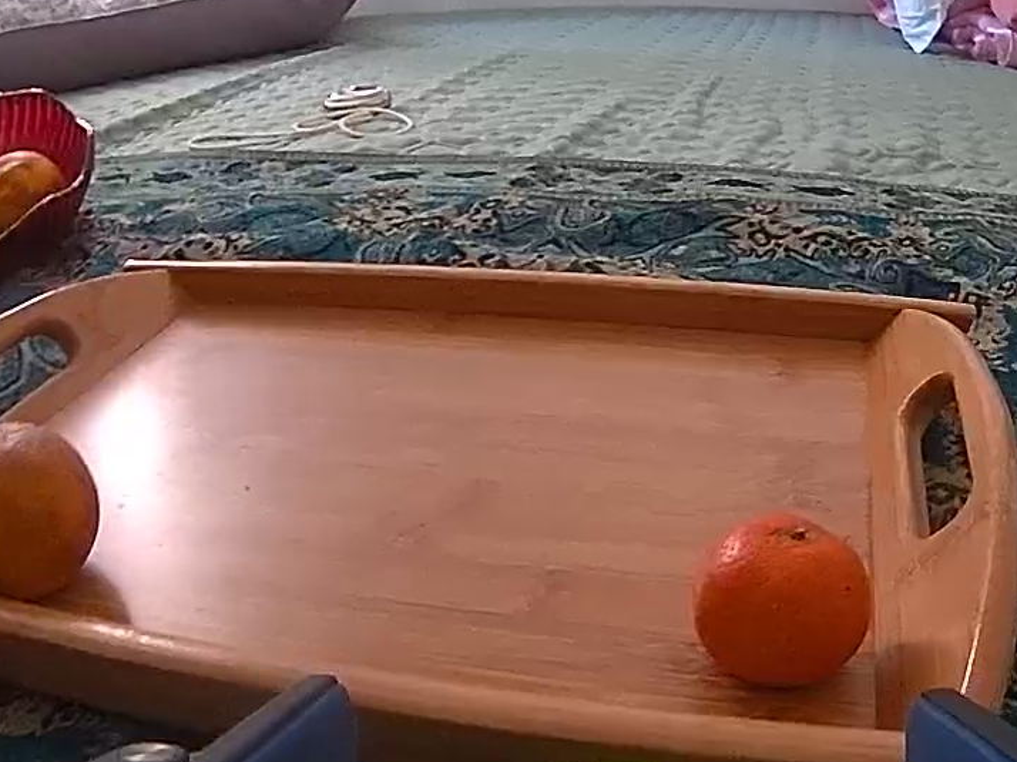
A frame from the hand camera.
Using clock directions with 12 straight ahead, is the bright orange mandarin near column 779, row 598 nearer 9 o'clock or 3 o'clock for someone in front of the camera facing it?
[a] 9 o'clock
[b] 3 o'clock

a

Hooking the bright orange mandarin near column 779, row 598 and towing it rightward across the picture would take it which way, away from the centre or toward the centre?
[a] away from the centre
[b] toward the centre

a

